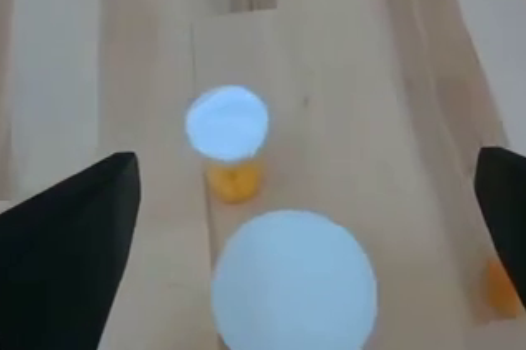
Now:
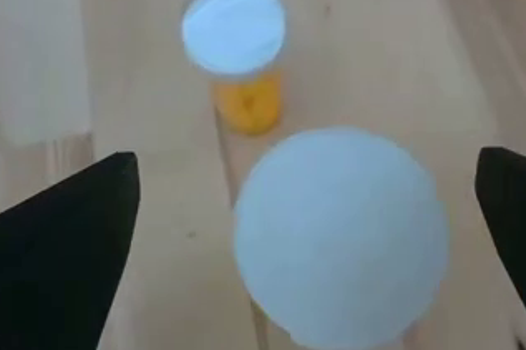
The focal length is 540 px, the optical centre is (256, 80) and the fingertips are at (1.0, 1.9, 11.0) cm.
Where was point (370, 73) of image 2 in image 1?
[339, 160]
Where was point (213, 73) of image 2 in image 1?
[206, 158]
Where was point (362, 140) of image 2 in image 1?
[318, 222]
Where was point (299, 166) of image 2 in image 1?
[266, 239]
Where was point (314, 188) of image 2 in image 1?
[276, 257]
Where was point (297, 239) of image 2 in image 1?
[260, 295]
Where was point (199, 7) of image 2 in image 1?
[202, 102]
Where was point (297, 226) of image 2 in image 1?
[261, 285]
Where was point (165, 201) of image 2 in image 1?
[156, 256]
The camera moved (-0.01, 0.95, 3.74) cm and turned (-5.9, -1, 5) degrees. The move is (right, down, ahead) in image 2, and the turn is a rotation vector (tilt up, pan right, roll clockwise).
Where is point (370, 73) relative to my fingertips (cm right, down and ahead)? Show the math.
Same point in image 1: (339, 160)
Lens distortion: small
With the camera's turn undone = (339, 160) rotated by (5.9, 1, -5) degrees = (352, 96)
Shift in y = 96 − 73 = 23 px
Pixels from centre = 96 − 80 = 16 px
Depth = (focal length × move down − pixels from centre × move ahead) ÷ shift = (540 × 0.95 − 16 × 3.74) ÷ 23 = (513 − 59.84) ÷ 23 = 453.16 ÷ 23 = 19.7 cm
Right of the camera = (x − centre x) × depth ÷ focal length = (370 − 256) × 19.7 ÷ 540 = 4.2 cm
Down from the camera = (y − centre y) × depth ÷ focal length = (73 − 80) × 19.7 ÷ 540 = -0.3 cm
From the fingertips = (right, down, depth) − fingertips = (4.2, -0.3, 19.7) − (1.0, 1.9, 11.0) = (3.2, -2.2, 8.7) cm
Would the fingertips close on that exact spot? no
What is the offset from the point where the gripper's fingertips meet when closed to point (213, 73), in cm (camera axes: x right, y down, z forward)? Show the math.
Same point in image 1: (206, 158)
Lens distortion: small
With the camera's turn undone = (206, 158) rotated by (5.9, 1, -5) degrees = (220, 105)
Shift in y = 105 − 73 = 32 px
Pixels from centre = 105 − 80 = 25 px
Depth = (focal length × move down − pixels from centre × move ahead) ÷ shift = (540 × 0.95 − 25 × 3.74) ÷ 32 = (513 − 93.5) ÷ 32 = 419.5 ÷ 32 = 13.1 cm
Right of the camera = (x − centre x) × depth ÷ focal length = (213 − 256) × 13.1 ÷ 540 = -1.0 cm
Down from the camera = (y − centre y) × depth ÷ focal length = (73 − 80) × 13.1 ÷ 540 = -0.2 cm
From the fingertips = (right, down, depth) − fingertips = (-1.0, -0.2, 13.1) − (1.0, 1.9, 11.0) = (-2.0, -2.1, 2.1) cm
Would the fingertips close on that exact spot? no
